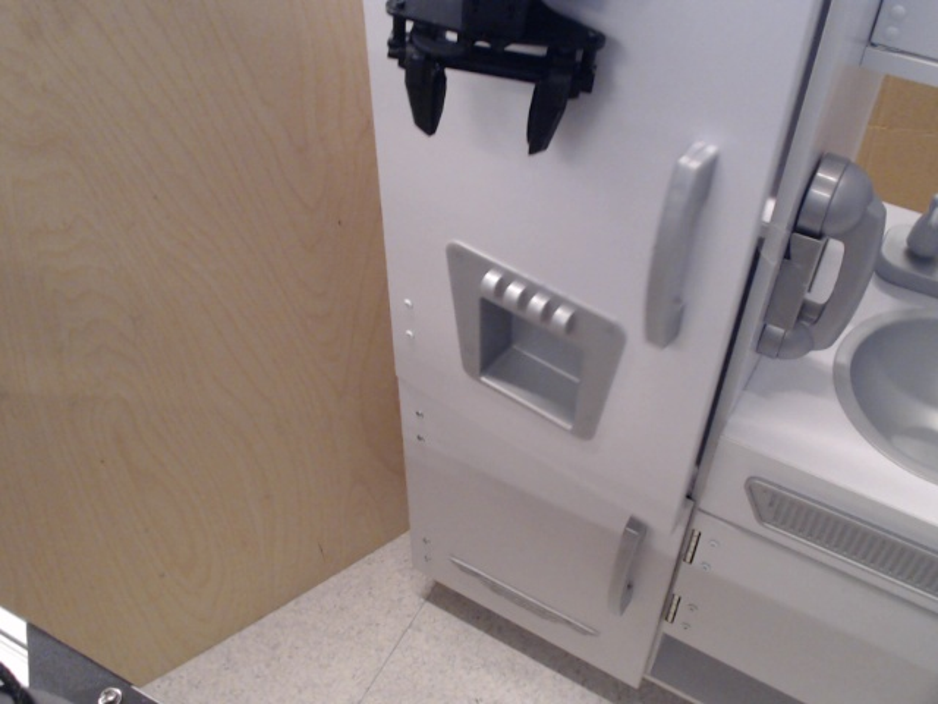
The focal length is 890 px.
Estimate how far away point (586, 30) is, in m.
0.41
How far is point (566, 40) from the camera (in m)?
0.41
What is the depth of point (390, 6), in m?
0.41
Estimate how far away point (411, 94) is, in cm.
44.0
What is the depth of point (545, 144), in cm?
45.3
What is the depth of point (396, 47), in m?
0.43
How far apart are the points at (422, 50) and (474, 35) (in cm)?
2.8
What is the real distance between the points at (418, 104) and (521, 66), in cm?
5.5
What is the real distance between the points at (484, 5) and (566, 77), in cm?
5.1
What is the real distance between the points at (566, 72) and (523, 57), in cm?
2.4
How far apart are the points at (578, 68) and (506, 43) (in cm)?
4.0
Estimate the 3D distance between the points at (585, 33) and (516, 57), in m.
0.04
